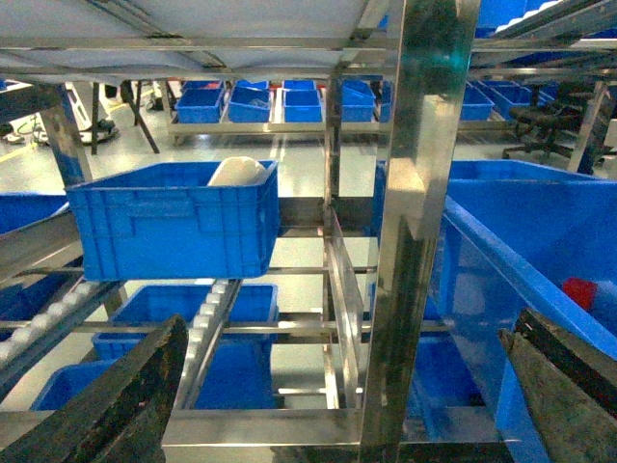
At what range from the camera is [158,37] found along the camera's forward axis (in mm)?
412

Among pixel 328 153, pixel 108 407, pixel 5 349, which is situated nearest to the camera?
pixel 108 407

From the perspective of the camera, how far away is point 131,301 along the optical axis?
3.664 feet

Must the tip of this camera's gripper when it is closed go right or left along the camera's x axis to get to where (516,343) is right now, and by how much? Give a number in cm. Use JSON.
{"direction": "right", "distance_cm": 4.2}

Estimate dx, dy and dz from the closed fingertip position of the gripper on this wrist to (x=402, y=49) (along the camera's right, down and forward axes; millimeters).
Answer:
(34, -121, 99)

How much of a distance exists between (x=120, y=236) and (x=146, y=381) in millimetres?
626

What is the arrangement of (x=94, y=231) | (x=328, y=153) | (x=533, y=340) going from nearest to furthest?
(x=533, y=340) < (x=94, y=231) < (x=328, y=153)

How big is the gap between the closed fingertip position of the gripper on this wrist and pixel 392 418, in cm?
27.9

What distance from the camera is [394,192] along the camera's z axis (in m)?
0.240

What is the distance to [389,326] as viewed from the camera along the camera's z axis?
294 millimetres

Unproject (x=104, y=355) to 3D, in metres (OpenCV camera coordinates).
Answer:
(-0.498, 0.264, 0.899)

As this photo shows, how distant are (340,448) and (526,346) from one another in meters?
0.311

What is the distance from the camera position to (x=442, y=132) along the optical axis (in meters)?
0.221

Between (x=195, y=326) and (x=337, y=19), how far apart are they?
1.401 feet

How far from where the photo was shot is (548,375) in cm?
8.7

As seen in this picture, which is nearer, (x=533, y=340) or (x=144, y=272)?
(x=533, y=340)

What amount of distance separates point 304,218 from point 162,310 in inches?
21.32

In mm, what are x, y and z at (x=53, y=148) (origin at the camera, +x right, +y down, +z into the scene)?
(-642, -226, 936)

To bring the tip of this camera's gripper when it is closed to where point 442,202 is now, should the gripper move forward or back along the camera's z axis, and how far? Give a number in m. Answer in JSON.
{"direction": "forward", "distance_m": 0.143}

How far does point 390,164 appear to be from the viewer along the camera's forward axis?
23.1 cm

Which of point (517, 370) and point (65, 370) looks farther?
point (65, 370)

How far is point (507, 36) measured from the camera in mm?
526

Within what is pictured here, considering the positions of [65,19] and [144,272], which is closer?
[65,19]

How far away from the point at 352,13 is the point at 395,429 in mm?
369

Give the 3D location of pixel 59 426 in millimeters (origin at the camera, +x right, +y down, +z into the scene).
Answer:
(-43, 31, 65)

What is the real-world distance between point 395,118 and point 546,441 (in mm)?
172

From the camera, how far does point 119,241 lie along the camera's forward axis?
637mm
